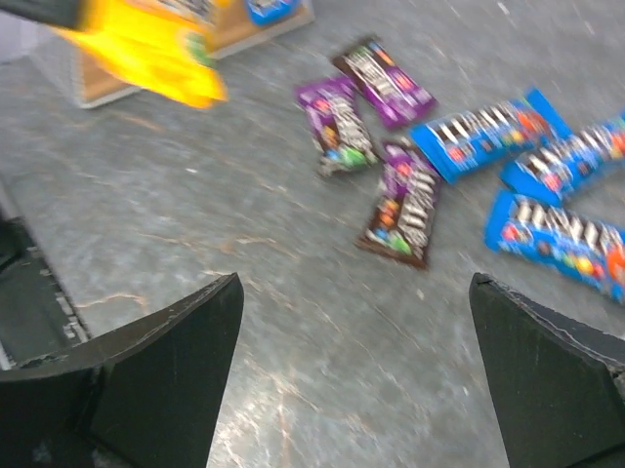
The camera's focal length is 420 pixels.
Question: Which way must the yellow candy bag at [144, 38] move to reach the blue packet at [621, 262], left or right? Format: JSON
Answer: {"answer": "right"}

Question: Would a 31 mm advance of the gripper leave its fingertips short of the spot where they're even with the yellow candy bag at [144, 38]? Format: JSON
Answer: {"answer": true}

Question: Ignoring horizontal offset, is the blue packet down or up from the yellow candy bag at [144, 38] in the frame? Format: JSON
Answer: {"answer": "down"}

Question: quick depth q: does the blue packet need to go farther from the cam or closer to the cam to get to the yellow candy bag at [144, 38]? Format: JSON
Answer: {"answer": "closer"}

